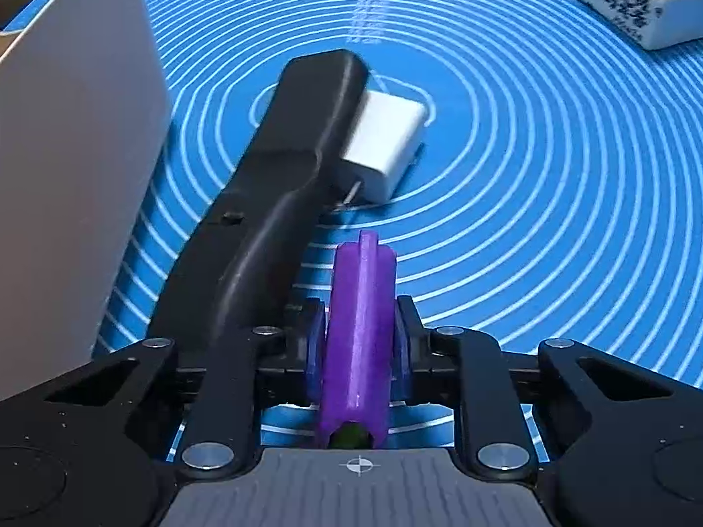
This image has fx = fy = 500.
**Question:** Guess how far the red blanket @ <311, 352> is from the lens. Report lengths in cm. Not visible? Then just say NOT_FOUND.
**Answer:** NOT_FOUND

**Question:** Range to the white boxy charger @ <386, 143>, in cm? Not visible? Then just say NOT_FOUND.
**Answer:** 21.1 centimeters.

